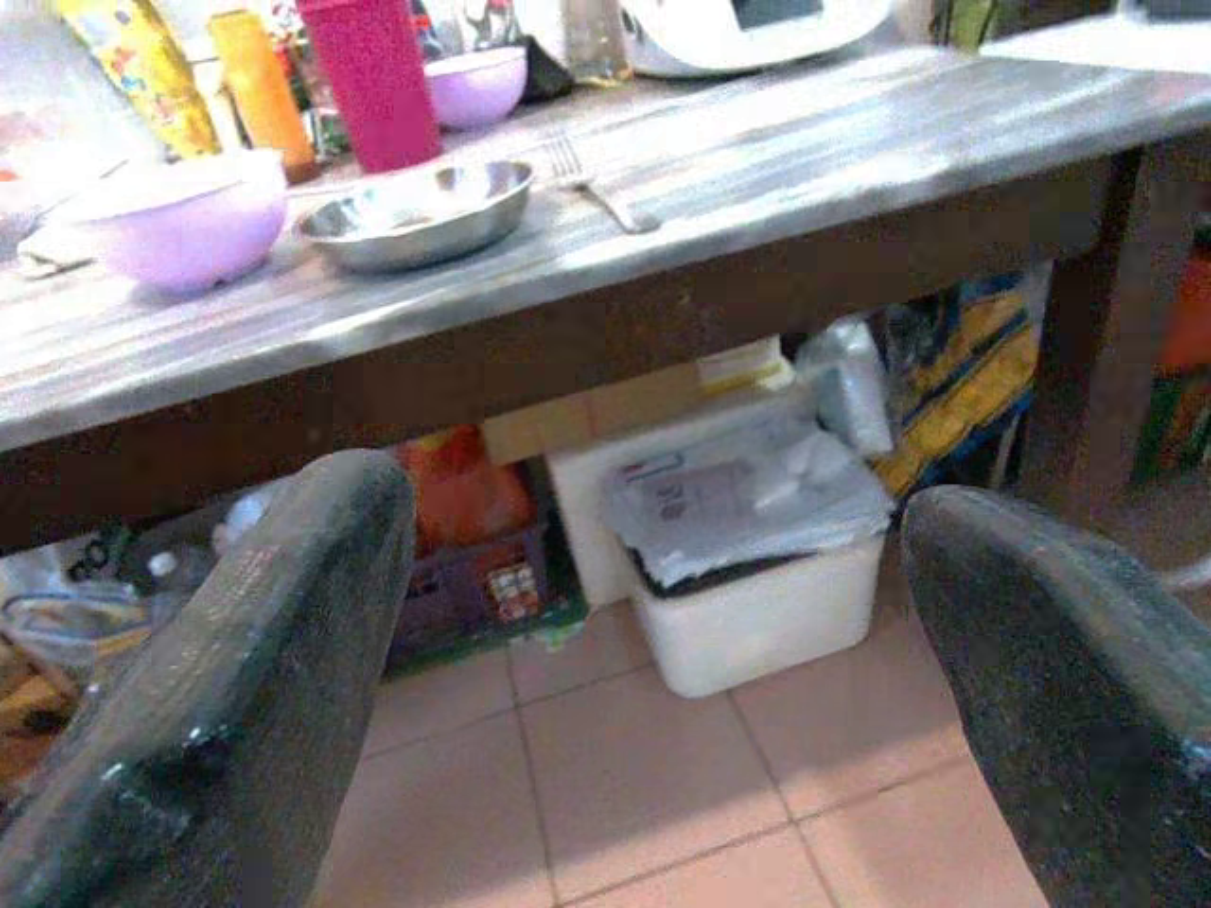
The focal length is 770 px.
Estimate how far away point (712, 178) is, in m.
0.510
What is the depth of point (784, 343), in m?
1.139
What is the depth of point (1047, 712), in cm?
7.1
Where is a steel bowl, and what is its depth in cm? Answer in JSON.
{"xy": [417, 203], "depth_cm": 53.9}
